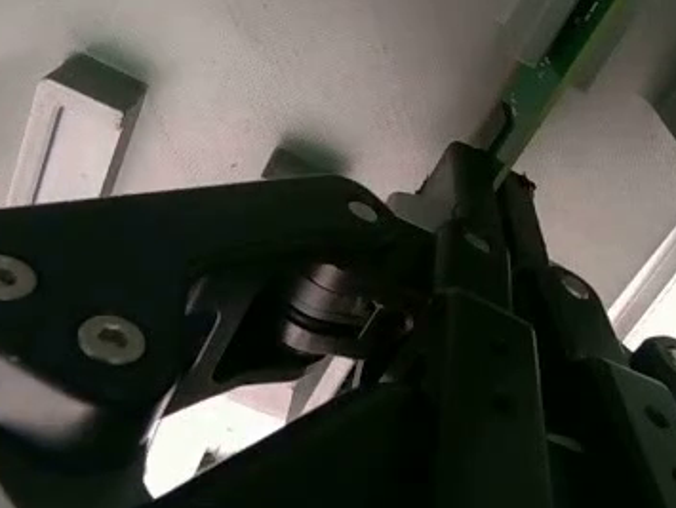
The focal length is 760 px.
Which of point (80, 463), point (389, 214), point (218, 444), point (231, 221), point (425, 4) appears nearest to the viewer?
point (80, 463)

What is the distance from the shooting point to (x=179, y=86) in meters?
0.17

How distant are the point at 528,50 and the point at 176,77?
76 mm

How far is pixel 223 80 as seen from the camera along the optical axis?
0.16 metres

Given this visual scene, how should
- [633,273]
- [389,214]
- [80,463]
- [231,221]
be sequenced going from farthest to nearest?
[633,273] > [389,214] > [231,221] > [80,463]

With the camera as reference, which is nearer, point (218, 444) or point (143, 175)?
point (143, 175)

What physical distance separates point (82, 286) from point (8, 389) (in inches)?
0.51

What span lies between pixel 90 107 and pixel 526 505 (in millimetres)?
125

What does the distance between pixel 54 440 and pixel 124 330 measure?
0.039ft

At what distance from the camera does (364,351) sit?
114 millimetres

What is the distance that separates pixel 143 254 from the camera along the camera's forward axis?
0.09 meters

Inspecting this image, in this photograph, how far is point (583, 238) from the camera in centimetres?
17.3

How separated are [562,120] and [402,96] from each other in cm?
3.5

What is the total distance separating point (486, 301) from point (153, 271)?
4.5 centimetres

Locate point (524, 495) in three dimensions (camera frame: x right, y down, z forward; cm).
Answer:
(1.8, 2.3, 7.0)

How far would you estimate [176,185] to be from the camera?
17.9 centimetres

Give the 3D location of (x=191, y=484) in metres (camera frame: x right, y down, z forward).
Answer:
(-0.013, 0.020, 0.069)

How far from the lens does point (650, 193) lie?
16.4 cm

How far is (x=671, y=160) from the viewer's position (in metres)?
0.16

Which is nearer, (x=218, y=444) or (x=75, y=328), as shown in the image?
(x=75, y=328)

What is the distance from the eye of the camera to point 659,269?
7.24 inches

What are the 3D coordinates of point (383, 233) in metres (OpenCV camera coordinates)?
(0.007, -0.003, 0.116)

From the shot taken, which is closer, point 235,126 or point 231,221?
point 231,221
